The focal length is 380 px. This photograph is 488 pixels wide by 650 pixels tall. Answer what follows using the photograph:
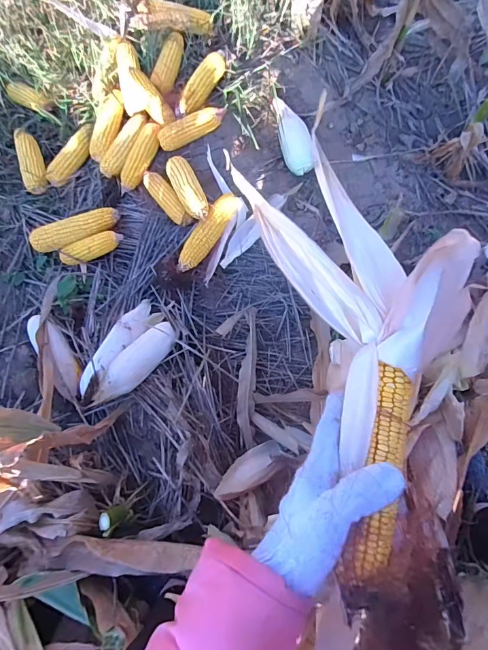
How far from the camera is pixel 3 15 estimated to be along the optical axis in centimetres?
90.2

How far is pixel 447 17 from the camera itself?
808mm

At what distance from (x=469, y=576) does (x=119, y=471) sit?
0.609 m

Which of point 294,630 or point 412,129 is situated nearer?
point 294,630

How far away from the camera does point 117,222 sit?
2.876ft

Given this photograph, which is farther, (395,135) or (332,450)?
(395,135)

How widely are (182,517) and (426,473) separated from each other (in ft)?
1.313

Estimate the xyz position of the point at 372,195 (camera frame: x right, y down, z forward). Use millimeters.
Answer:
(295, -297, 872)

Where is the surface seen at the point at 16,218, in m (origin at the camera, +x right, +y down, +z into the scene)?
(-0.540, -0.253, 0.905)

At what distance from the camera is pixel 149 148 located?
887 millimetres

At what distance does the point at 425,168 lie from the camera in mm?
928

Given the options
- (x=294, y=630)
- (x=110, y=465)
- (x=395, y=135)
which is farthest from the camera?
(x=395, y=135)

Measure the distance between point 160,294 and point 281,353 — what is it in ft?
0.949

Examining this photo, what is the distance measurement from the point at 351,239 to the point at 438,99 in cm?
94.1

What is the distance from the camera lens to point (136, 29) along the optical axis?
95.6 cm

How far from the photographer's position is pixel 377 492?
269 mm

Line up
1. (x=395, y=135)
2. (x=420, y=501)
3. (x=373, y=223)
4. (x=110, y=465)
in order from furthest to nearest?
1. (x=395, y=135)
2. (x=373, y=223)
3. (x=110, y=465)
4. (x=420, y=501)

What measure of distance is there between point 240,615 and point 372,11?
4.557ft

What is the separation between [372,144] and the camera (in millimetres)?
928

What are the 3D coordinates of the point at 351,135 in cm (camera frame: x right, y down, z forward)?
(26.2, -46.2, 92.7)

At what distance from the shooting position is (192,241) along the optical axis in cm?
79.3

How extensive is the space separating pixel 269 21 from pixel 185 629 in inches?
49.55
